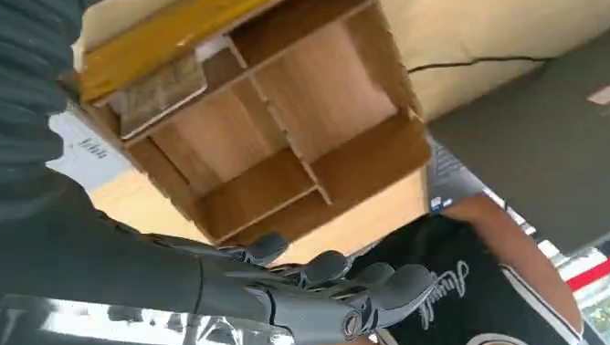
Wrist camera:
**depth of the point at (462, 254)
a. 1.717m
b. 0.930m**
b.

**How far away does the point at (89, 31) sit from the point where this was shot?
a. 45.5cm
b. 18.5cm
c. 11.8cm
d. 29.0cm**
d.

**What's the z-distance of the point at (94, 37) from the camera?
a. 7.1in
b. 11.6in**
b.

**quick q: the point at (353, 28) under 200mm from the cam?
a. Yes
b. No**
b.

